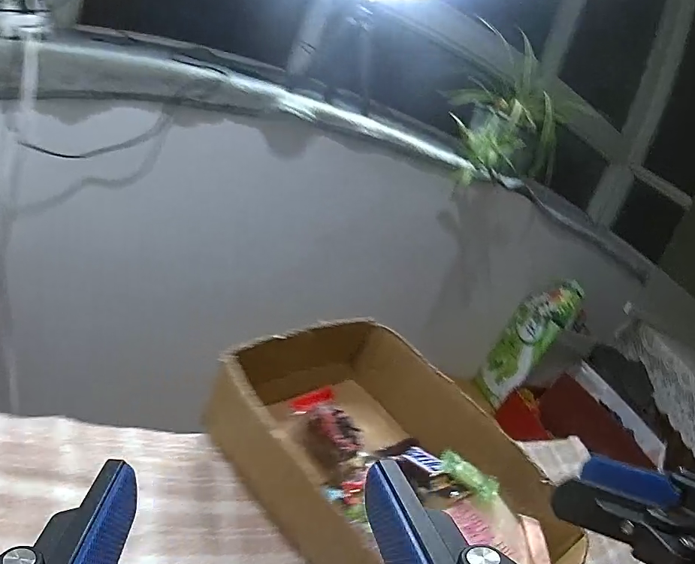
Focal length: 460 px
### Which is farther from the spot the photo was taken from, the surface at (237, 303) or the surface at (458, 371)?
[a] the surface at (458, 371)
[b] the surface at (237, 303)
[a] the surface at (458, 371)

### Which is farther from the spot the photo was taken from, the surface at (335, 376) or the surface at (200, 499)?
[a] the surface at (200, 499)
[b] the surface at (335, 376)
[b] the surface at (335, 376)

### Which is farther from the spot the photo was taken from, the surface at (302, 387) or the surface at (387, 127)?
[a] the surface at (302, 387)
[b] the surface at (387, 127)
[b] the surface at (387, 127)

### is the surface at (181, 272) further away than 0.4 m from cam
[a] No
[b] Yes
[b] Yes

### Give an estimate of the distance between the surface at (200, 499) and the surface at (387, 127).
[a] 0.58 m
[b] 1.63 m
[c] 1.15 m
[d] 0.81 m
[a] 0.58 m

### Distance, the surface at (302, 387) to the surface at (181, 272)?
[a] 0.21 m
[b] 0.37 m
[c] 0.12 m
[b] 0.37 m

